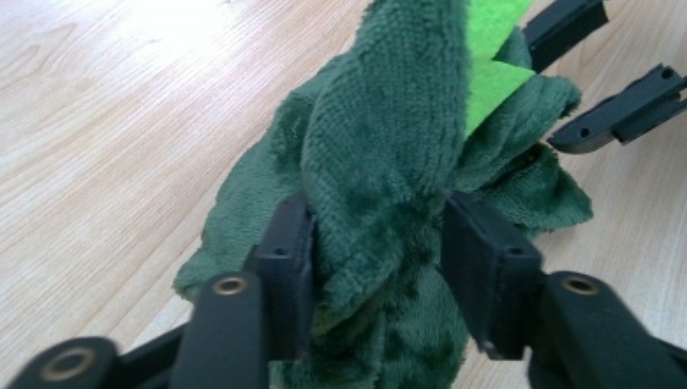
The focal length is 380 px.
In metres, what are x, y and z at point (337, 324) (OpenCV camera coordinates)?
(-0.002, 0.032, 0.094)

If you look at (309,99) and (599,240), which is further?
(599,240)

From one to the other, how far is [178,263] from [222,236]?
0.235 ft

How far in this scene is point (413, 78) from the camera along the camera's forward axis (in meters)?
0.083

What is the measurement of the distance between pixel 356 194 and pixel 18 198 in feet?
0.607

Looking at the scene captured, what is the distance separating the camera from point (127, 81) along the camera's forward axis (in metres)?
0.218

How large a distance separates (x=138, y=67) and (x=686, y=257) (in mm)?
305

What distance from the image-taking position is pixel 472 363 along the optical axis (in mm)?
157

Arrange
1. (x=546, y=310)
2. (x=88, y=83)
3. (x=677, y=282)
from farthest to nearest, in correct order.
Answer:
1. (x=88, y=83)
2. (x=677, y=282)
3. (x=546, y=310)

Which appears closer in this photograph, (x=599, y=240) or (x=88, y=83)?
(x=599, y=240)

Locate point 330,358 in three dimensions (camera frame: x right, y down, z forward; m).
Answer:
(-0.003, 0.042, 0.097)

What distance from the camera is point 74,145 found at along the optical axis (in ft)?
0.649

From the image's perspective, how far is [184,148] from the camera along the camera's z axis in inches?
7.85

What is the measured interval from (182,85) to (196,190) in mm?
71

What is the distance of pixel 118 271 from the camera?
16.8cm

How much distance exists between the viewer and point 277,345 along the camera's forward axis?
0.074m

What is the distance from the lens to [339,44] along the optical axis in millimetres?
238

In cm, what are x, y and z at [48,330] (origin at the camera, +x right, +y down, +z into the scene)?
(-12.3, 5.7, 15.6)

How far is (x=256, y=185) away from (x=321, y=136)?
0.047 m

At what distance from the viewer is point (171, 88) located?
0.217 meters

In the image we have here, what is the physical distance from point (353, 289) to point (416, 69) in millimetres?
50

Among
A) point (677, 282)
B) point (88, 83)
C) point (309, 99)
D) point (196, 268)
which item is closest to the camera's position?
point (196, 268)

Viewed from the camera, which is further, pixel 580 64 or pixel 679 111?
pixel 580 64
